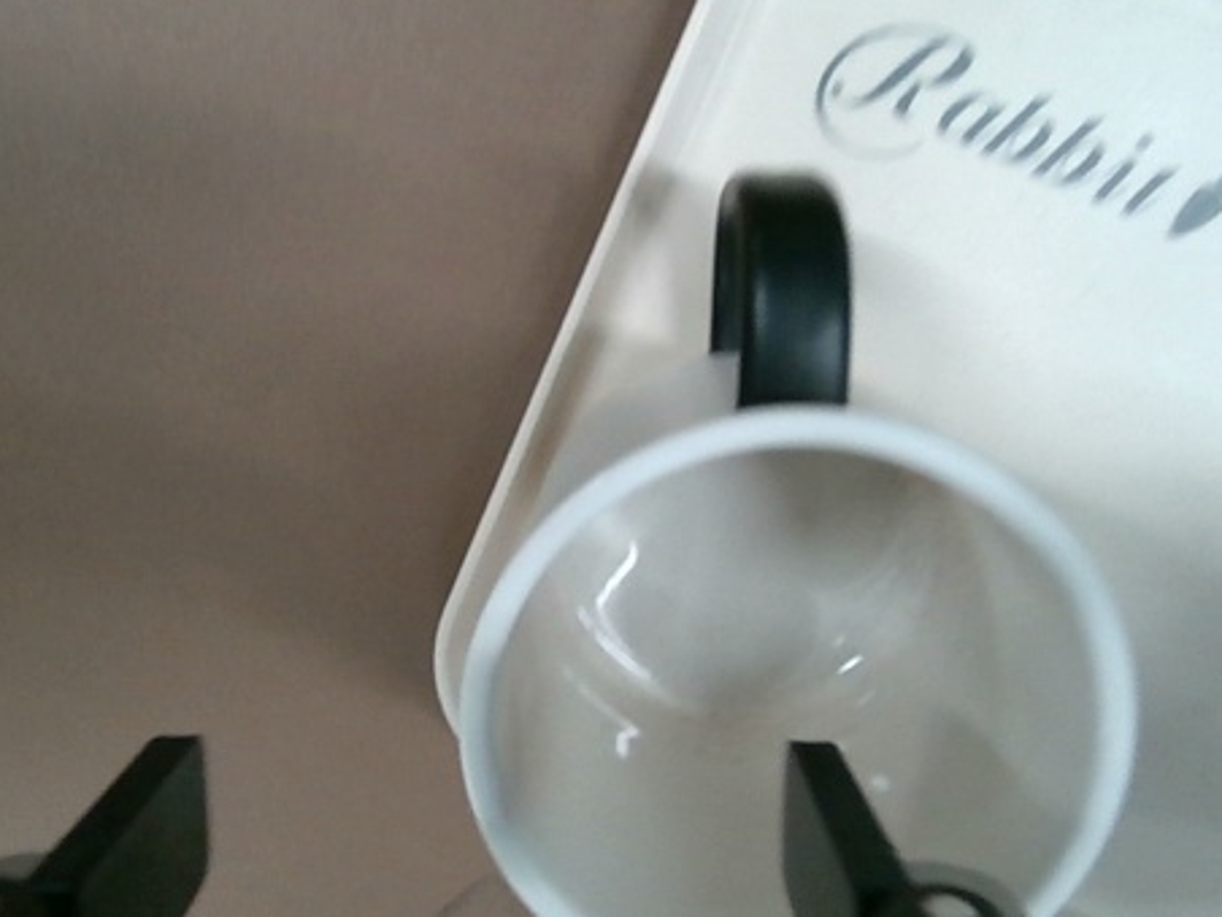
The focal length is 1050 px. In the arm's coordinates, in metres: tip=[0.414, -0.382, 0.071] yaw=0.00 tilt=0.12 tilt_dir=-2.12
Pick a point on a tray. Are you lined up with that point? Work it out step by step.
Tray: pixel (1107, 112)
Going straight down, the gripper lands at: (494, 802)
Offset right in the picture ≈ 0.118 m
Offset up in the picture ≈ 0.108 m
Picture right, in the arm's axes = (cos(yaw), sin(yaw)) = (cos(0.00), sin(0.00)) = (1.000, 0.000)
Picture up, in the arm's axes = (-sin(yaw), cos(yaw)) = (0.000, 1.000)
Move = offset right × picture right + offset up × picture up = 0.118 × (1.000, 0.000) + 0.108 × (0.000, 1.000) = (0.118, 0.108) m
New position = tip + move = (0.414, -0.382) + (0.118, 0.108) = (0.532, -0.274) m
Length of the move = √(0.118² + 0.108²) = 0.160 m
Lined up (within 0.02 m)? 0.160 ≥ 0.02, so no
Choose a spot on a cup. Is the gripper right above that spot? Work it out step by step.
Cup: pixel (758, 563)
Going straight down, the gripper lands at: (494, 802)
Offset right in the picture ≈ 0.050 m
Offset up in the picture ≈ 0.013 m
Picture right, in the arm's axes = (cos(yaw), sin(yaw)) = (cos(0.00), sin(0.00)) = (1.000, 0.000)
Picture up, in the arm's axes = (-sin(yaw), cos(yaw)) = (0.000, 1.000)
Move = offset right × picture right + offset up × picture up = 0.050 × (1.000, 0.000) + 0.013 × (0.000, 1.000) = (0.050, 0.013) m
New position = tip + move = (0.414, -0.382) + (0.050, 0.013) = (0.464, -0.369) m
Length of the move = √(0.050² + 0.013²) = 0.052 m
Lined up (within 0.02 m)? 0.052 ≥ 0.02, so no
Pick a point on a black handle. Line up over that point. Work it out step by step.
Black handle: pixel (782, 266)
Going straight down, the gripper lands at: (494, 802)
Offset right in the picture ≈ 0.044 m
Offset up in the picture ≈ 0.082 m
Picture right, in the arm's axes = (cos(yaw), sin(yaw)) = (cos(0.00), sin(0.00)) = (1.000, 0.000)
Picture up, in the arm's axes = (-sin(yaw), cos(yaw)) = (0.000, 1.000)
Move = offset right × picture right + offset up × picture up = 0.044 × (1.000, 0.000) + 0.082 × (0.000, 1.000) = (0.044, 0.082) m
New position = tip + move = (0.414, -0.382) + (0.044, 0.082) = (0.458, -0.300) m
Length of the move = √(0.044² + 0.082²) = 0.093 m
Lined up before moving (within 0.02 m)? 0.093 ≥ 0.02, so no
